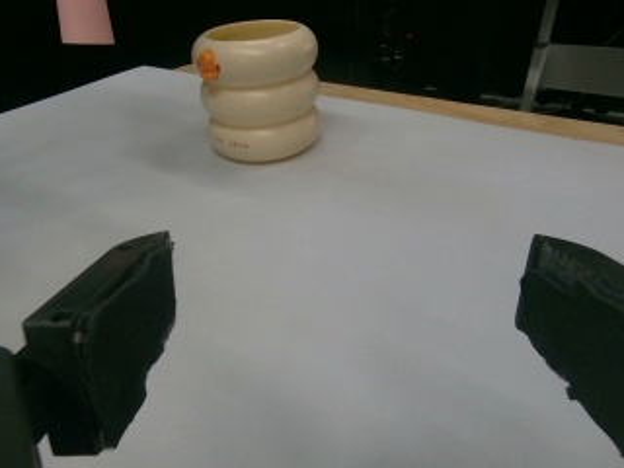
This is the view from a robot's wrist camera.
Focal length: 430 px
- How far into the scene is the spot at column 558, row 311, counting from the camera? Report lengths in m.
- 0.081 m
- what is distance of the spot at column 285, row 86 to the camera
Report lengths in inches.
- 13.1 in
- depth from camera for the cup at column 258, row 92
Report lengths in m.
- 0.328 m
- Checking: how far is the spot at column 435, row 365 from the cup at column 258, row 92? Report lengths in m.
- 0.237 m
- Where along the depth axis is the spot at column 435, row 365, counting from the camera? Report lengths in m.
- 0.196 m
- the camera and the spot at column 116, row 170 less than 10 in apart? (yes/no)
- No
